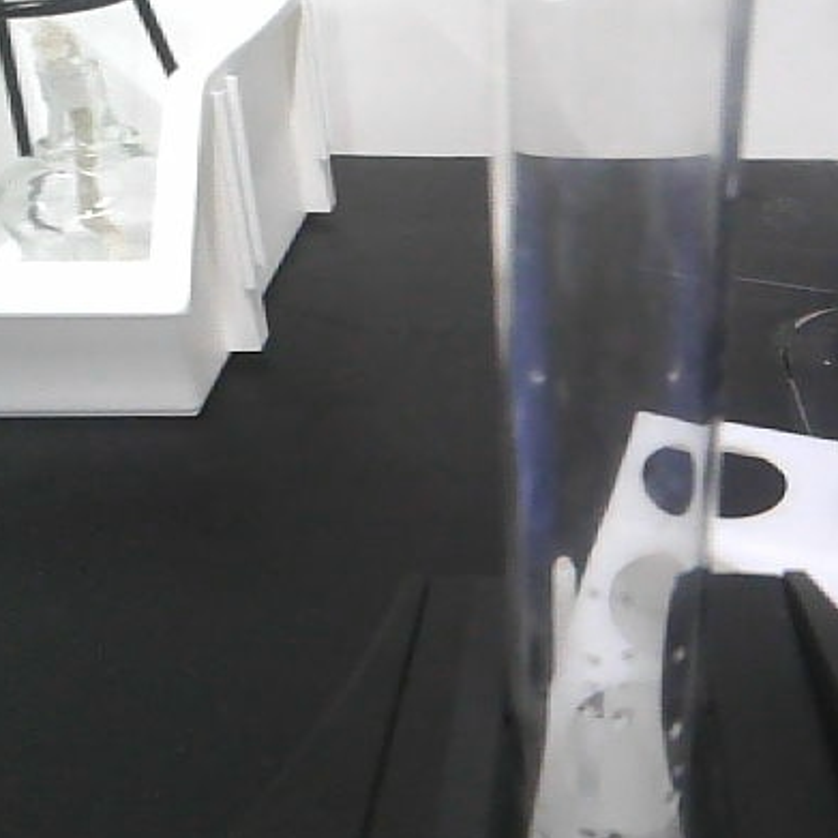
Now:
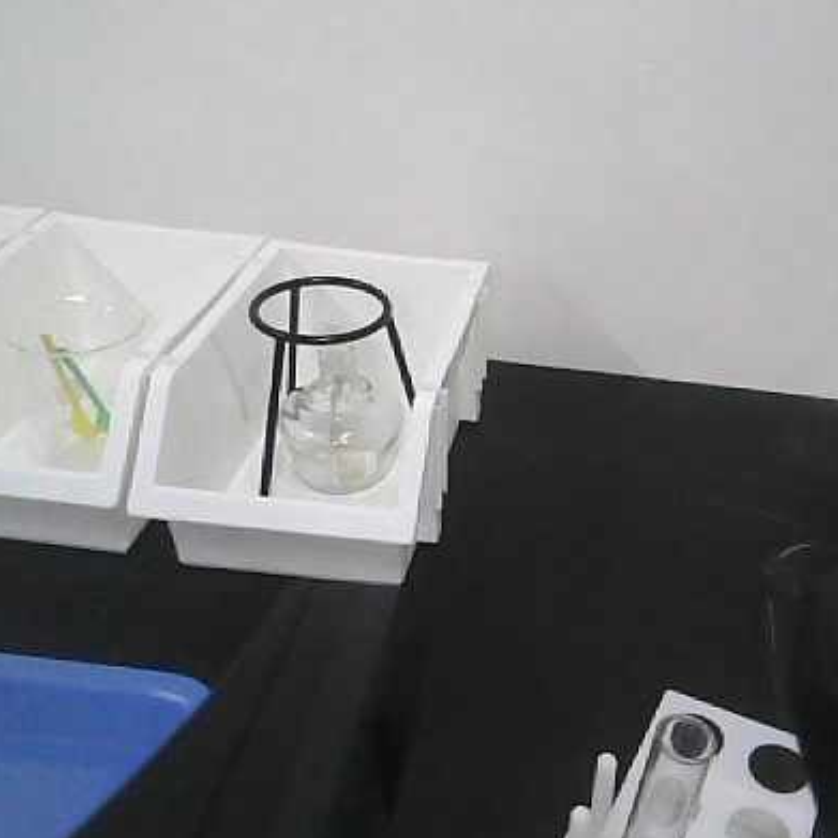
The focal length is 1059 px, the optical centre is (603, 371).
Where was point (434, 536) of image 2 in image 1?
[254, 342]
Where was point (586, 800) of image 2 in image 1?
hidden
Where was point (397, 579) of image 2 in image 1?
[190, 405]
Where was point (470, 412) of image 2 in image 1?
[319, 199]
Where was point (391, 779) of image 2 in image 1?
on the gripper
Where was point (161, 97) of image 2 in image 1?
out of view
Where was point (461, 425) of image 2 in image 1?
[309, 218]
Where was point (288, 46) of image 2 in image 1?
out of view
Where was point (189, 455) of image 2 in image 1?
out of view
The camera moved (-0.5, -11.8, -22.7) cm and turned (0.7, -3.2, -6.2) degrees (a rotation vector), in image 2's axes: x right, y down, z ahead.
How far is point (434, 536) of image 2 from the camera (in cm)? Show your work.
Same point in image 1: (254, 342)
Lens distortion: small
With the camera's turn undone = (254, 342) rotated by (-0.7, 3.2, 6.2) degrees = (323, 322)
Shift in y = 322 - 536 = -214 px
Pixels from centre = 322 - 371 = -49 px
Depth = (focal length * move down - pixels from centre * move ahead) / shift = (1059 * (-11.8) - (-49) * (-22.7)) / (-214) = (-12496.2 - 1112.3) / (-214) = -13608.5 / (-214) = 63.6 cm
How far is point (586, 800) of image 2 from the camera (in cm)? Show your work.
Same point in image 1: hidden, so can't triangulate
Depth by eye ~ 49.5 cm
